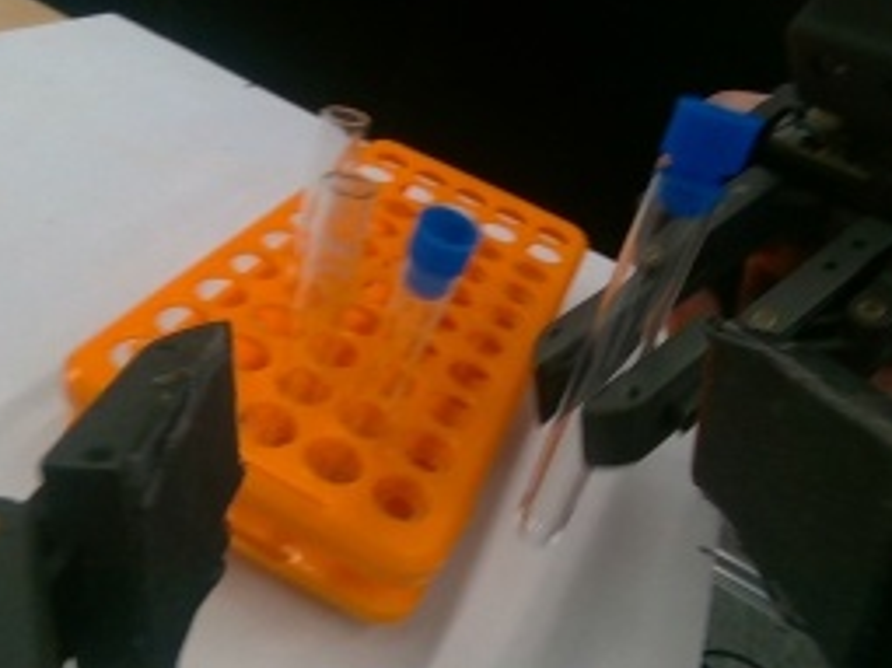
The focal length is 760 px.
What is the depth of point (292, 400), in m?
0.25
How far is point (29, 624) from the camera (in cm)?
5.7
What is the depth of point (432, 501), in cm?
22.1
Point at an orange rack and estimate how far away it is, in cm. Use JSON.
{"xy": [358, 494], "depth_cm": 21.4}
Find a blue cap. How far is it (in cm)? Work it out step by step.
Location: (446, 236)
Opposite edges: (429, 295), (454, 207)
Apparent size = sqrt((454 - 429)^2 + (295 - 207)^2) = 91 px
Physical size ≈ 2.2 cm
Depth = focal length * physical size / apparent size = 760 * 2.2 / 91 = 18.4 cm
